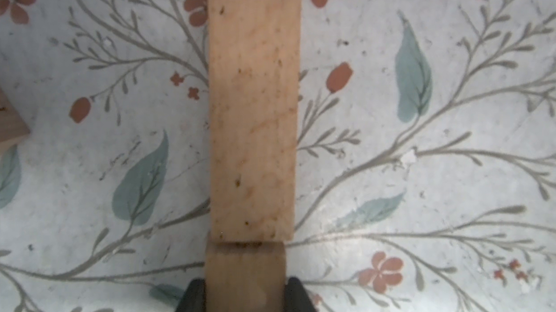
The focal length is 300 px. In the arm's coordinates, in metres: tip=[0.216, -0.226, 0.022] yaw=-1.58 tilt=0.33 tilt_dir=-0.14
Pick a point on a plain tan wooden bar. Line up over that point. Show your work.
Plain tan wooden bar: pixel (244, 268)
Spot straight below the gripper: (243, 292)
Gap right in the image: about 0.000 m
Gap up in the image: about 0.012 m
Image right, in the arm's axes = (cos(yaw), sin(yaw)) = (cos(-1.58), sin(-1.58)) = (-0.009, -1.000)
Image up, in the arm's axes = (-sin(yaw), cos(yaw)) = (1.000, -0.009)
Move = gap right * image right + gap up * image up = 0.000 * (-0.009, -1.000) + 0.012 * (1.000, -0.009) = (0.012, 0.000) m
New position = tip + move = (0.216, -0.226) + (0.012, 0.000) = (0.228, -0.226) m
Length of the move = sqrt(0.012^2 + 0.000^2) = 0.012 m
Lined up already (within 0.02 m)? 0.012 < 0.02, so yes
